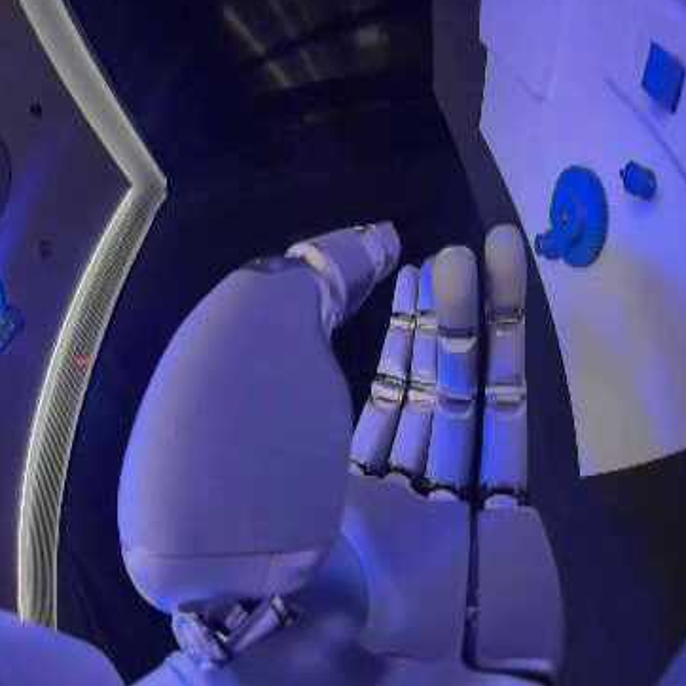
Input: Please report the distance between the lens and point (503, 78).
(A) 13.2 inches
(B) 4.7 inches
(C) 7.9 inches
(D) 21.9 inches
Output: C
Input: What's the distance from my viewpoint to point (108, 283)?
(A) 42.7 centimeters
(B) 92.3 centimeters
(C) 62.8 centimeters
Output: B
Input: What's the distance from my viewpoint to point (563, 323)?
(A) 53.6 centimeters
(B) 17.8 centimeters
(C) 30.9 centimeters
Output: B
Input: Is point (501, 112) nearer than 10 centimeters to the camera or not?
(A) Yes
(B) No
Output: B
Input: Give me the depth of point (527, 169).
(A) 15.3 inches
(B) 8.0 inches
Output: B
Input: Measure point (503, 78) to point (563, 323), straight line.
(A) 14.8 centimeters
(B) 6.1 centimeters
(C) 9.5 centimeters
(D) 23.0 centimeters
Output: D
